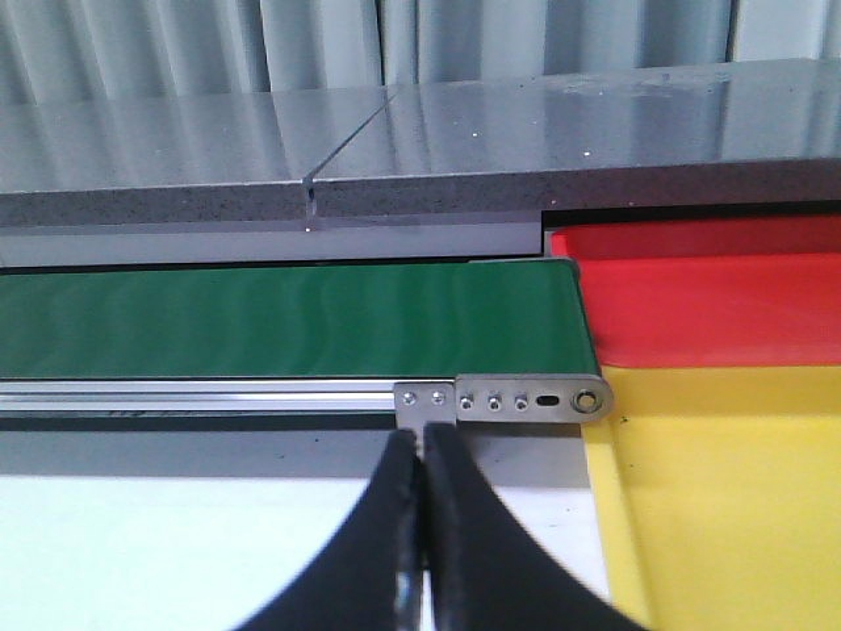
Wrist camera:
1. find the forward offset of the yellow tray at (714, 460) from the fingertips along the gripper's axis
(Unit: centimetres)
The forward offset of the yellow tray at (714, 460) from the gripper's fingertips along the gripper's axis is 21.4 cm.
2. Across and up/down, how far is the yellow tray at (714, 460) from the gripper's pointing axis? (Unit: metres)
The sideways and vertical offset from the gripper's axis to the yellow tray at (714, 460) is 0.162 m to the right and 0.141 m down.
